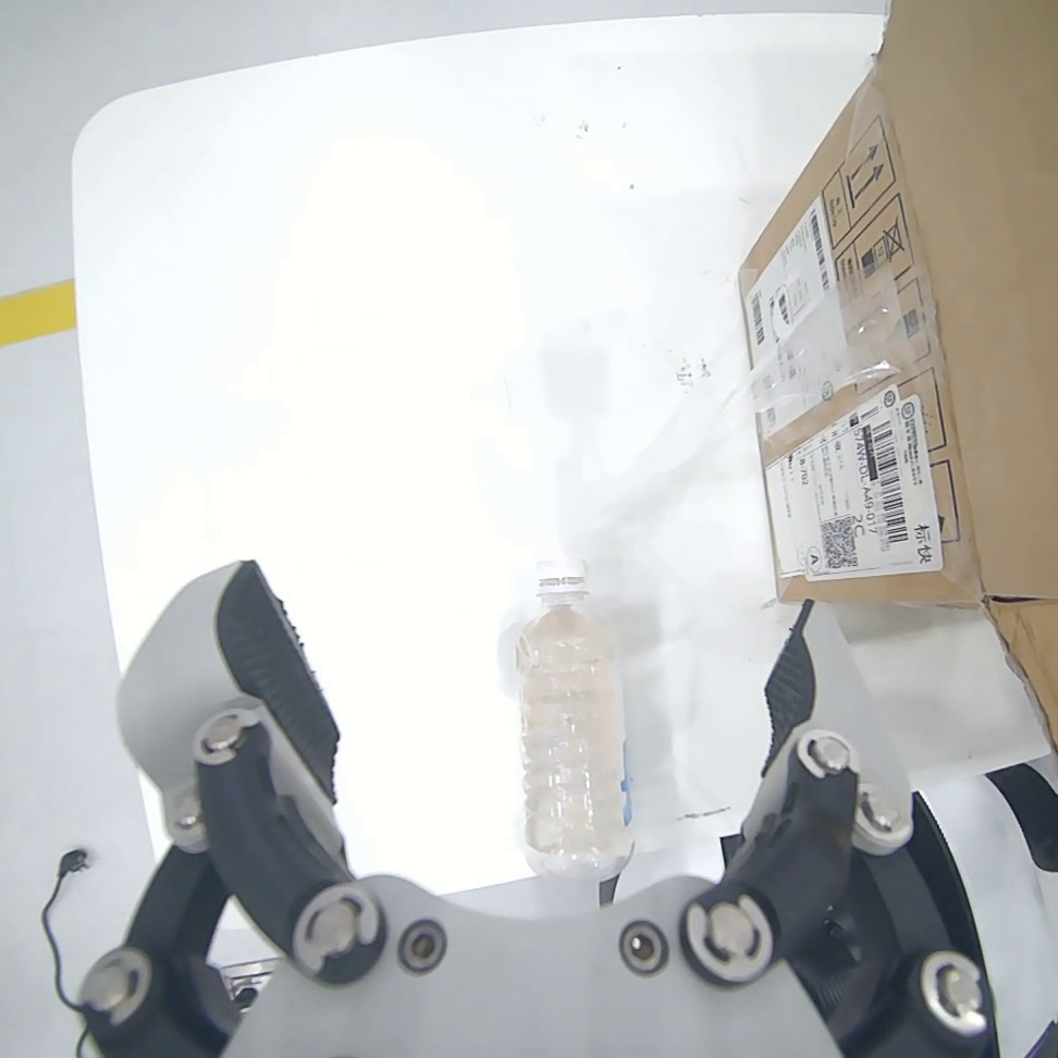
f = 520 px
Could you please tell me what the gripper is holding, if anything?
It isn't holding anything.
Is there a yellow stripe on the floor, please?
Yes, on the left side.
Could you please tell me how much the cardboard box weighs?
I'm sorry, but I can't tell its weight from the photo.
What's the bottle seen at 574,724's width?
5.9 cm
